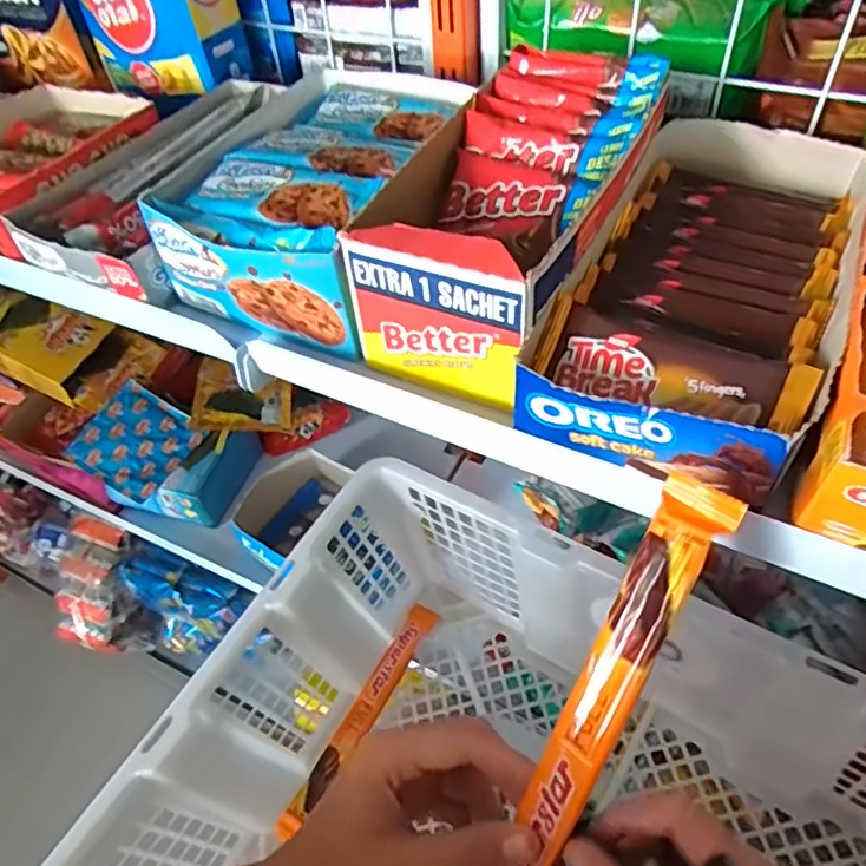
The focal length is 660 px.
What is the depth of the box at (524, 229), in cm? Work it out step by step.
Opposite edges: (570, 52), (402, 379)
Real span ≈ 21.5 cm
Span in the image = √((570 - 402)² + (379 - 52)²) = 368 px
Distance from the camera = focal length · real span / span in the image = 660 · 21.5 / 368 = 38.6 cm
